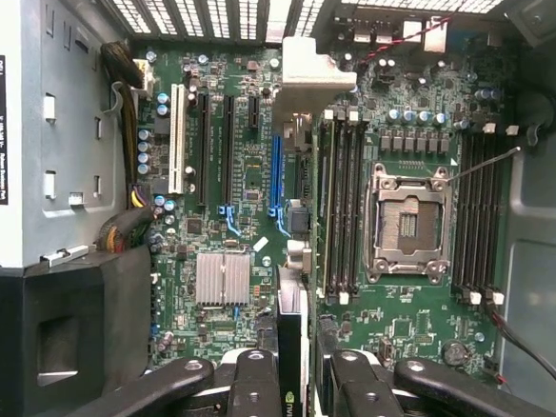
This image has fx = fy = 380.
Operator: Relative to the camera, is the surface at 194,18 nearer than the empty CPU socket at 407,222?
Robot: yes
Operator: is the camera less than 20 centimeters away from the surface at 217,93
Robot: no
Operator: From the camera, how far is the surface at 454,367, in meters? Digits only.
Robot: 0.334
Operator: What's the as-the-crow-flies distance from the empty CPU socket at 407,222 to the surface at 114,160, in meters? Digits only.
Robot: 0.243
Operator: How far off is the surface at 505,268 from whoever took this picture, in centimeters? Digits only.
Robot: 33.1
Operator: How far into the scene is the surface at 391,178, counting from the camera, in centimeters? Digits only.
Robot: 32.0
